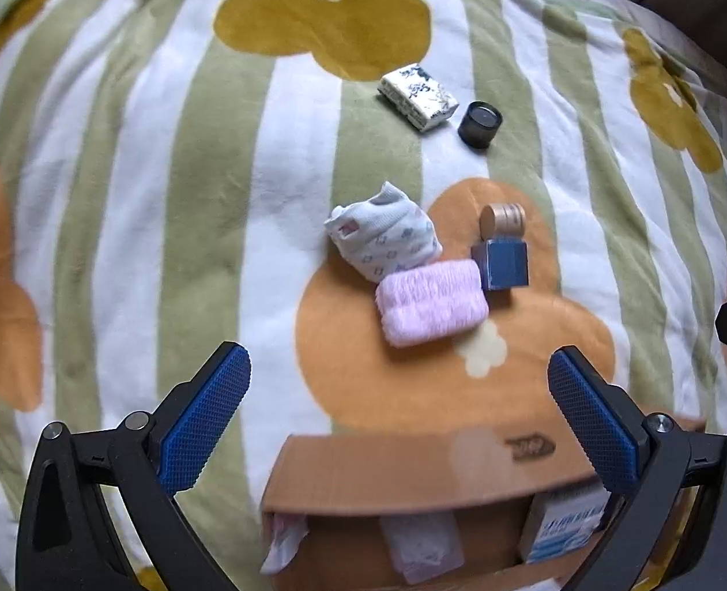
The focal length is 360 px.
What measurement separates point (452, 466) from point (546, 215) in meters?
0.24

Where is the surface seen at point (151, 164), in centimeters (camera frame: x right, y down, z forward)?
(-17.6, -9.9, 23.9)

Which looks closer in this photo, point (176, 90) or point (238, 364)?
point (238, 364)

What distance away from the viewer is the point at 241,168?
25.7 centimetres

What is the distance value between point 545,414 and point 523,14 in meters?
0.50

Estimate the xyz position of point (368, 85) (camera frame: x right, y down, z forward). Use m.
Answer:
(0.001, -0.197, 0.295)

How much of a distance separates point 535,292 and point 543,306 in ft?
0.05

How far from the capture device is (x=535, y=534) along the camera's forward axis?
22.3 cm

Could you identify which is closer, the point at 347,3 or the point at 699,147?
the point at 347,3

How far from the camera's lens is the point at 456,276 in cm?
24.9

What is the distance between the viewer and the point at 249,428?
0.806 feet

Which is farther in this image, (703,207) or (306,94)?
(703,207)

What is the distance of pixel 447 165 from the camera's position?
284 mm

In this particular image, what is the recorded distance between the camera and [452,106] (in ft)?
0.92

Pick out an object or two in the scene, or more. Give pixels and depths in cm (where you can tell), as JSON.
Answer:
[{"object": "pink folded cloth", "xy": [432, 302], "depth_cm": 24.4}, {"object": "blanket", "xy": [169, 153], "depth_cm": 24.0}, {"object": "cardboard box", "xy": [417, 476], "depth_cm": 18.3}, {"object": "clear packet", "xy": [423, 548]}, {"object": "small black jar", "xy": [479, 123], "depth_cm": 27.6}, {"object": "blue-white carton", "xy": [564, 531], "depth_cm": 22.1}]

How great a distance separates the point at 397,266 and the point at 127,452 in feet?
0.70

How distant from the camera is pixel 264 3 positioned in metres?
0.28

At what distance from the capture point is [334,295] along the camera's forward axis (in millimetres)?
275
